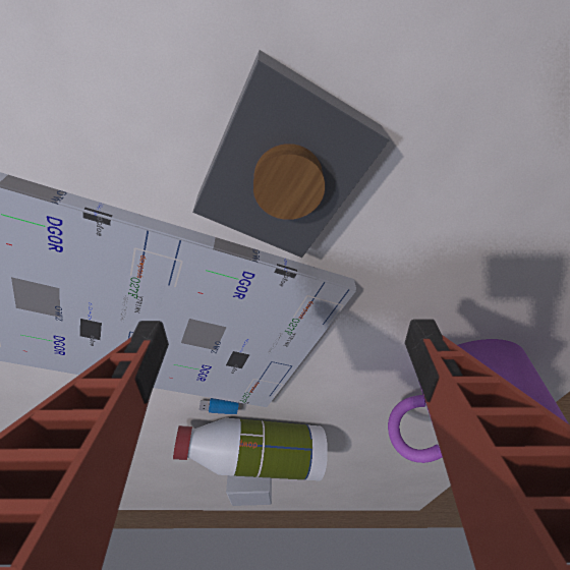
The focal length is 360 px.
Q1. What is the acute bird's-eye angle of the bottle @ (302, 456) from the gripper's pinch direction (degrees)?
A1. Roughly 14 deg

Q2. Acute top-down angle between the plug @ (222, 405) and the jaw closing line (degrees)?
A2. Roughly 12 deg

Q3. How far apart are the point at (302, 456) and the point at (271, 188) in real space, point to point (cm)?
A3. Roughly 27.7 centimeters

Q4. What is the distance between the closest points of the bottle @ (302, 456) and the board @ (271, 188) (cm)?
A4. Roughly 21.6 centimeters

